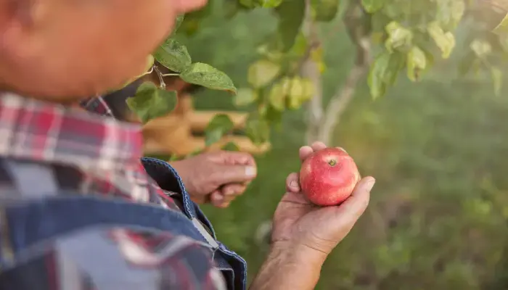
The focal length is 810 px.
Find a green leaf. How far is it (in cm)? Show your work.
Location: (207, 77)
Edges: (183, 71), (236, 88)
Size in the image = sqrt((236 - 183)**2 + (88 - 71)**2) = 56 px
Actual size ~ 6.6 cm
Depth = focal length * actual size / size in the image = 810 * 6.6 / 56 = 95.5 cm
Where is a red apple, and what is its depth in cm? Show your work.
Location: (329, 177)
Edges: (305, 195), (352, 158)
Size in the image = sqrt((352 - 305)**2 + (195 - 158)**2) = 60 px
Actual size ~ 7.3 cm
Depth = focal length * actual size / size in the image = 810 * 7.3 / 60 = 98.5 cm
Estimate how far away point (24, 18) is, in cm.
63.4
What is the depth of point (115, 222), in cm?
66.5
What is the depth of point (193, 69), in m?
0.959
